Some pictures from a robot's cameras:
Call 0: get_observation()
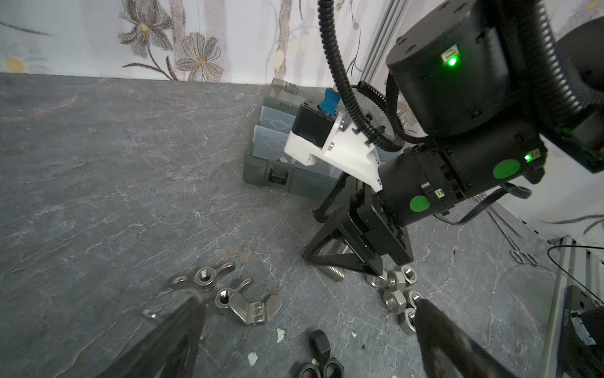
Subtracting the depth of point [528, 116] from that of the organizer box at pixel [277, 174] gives one hundred seventy-three millimetres.
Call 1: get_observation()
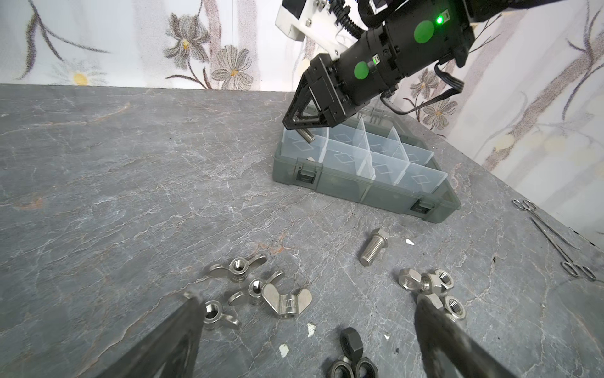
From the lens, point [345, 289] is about two hundred thirty-six millimetres away.
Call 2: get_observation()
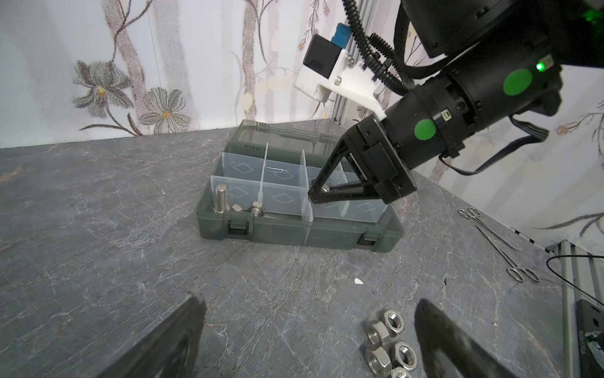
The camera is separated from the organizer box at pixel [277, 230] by two hundred eighty-three millimetres.
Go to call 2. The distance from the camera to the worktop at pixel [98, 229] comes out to two hundred sixty millimetres.
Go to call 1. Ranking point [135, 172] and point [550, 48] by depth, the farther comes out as point [550, 48].
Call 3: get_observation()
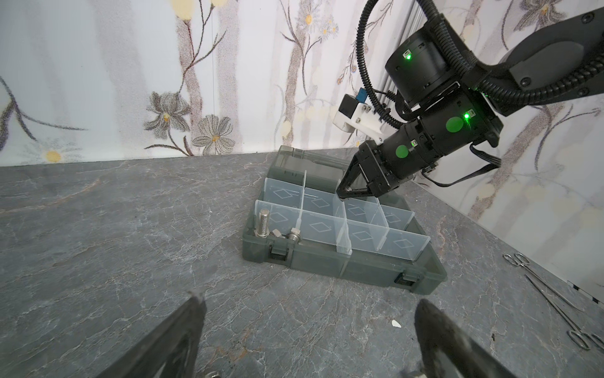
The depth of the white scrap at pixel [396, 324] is two hundred seventy-three millimetres.
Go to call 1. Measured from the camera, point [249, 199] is two hundred eighty-seven millimetres away.
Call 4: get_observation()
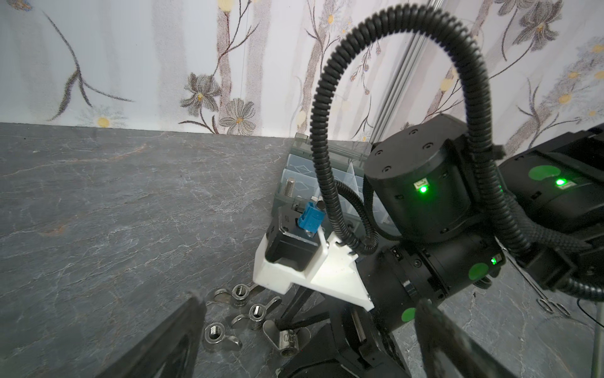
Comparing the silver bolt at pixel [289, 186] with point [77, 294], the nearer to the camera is point [77, 294].
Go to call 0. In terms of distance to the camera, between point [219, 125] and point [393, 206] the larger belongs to point [219, 125].
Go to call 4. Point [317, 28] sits five hundred eighty-one millimetres from the camera.
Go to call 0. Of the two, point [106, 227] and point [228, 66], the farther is point [228, 66].
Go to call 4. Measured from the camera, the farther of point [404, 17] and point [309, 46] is point [309, 46].
